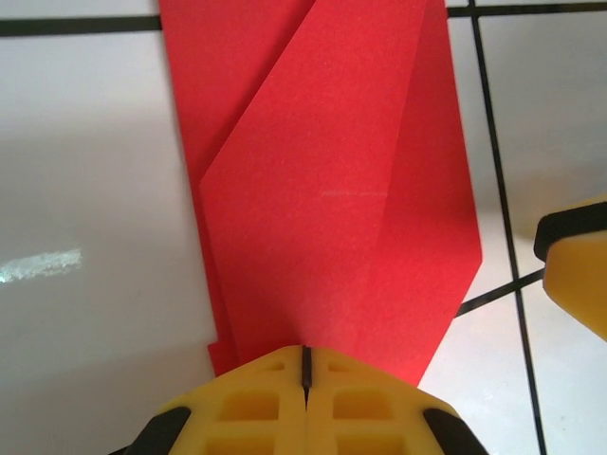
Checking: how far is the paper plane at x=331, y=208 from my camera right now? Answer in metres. Around 0.102 metres.
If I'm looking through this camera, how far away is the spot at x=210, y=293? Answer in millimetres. Its depth is about 96 millimetres.
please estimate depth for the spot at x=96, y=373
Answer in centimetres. I'd say 8.8 centimetres.
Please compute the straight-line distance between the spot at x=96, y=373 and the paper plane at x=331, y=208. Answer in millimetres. ~71 millimetres
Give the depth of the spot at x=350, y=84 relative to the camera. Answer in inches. About 4.1 inches from the camera.
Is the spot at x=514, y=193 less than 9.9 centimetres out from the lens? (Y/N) N.
